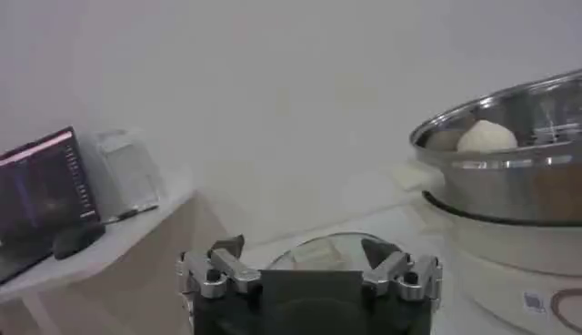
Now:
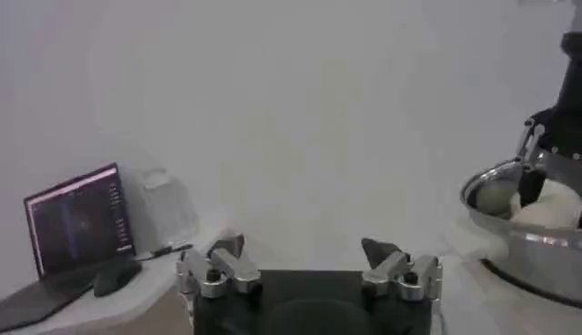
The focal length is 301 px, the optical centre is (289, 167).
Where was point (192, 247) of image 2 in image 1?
[157, 208]
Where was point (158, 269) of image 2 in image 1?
[122, 231]
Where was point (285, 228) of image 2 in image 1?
[251, 187]
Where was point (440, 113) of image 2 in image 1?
[400, 66]
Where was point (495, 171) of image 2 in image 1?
[443, 117]
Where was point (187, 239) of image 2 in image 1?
[153, 202]
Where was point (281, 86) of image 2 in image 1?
[241, 41]
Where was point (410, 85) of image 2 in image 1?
[371, 38]
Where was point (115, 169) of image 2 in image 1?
[71, 133]
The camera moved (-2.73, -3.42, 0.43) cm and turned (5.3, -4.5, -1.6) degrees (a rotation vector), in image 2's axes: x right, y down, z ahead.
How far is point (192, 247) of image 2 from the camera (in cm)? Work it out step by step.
Match in image 1: (157, 208)
Lens distortion: small
With the camera's turn undone = (157, 208) rotated by (-5.3, 4.5, 1.6) degrees = (181, 232)
Shift in y = 232 - 247 = -15 px
Pixels from centre = 232 - 167 = 65 px
Depth = (focal length * move down - pixels from centre * move ahead) / shift = (301 * (-3.42) - 65 * 0.43) / (-15) = (-1029.42 - 27.95) / (-15) = -1057.37 / (-15) = 70.5 cm
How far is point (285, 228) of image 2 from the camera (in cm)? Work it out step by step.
Match in image 1: (251, 187)
Lens distortion: small
With the camera's turn undone = (251, 187) rotated by (-5.3, 4.5, 1.6) degrees = (274, 214)
Shift in y = 214 - 228 = -14 px
Pixels from centre = 214 - 167 = 47 px
Depth = (focal length * move down - pixels from centre * move ahead) / shift = (301 * (-3.42) - 47 * 0.43) / (-14) = (-1029.42 - 20.21) / (-14) = -1049.63 / (-14) = 75.0 cm
